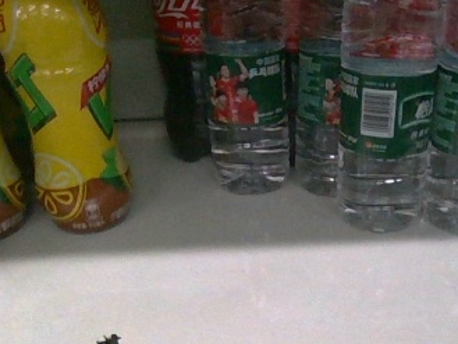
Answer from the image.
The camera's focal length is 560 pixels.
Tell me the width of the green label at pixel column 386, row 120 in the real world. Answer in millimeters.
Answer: Just about 57 millimeters.
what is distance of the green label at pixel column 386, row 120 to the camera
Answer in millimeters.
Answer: I'd estimate 355 millimeters.
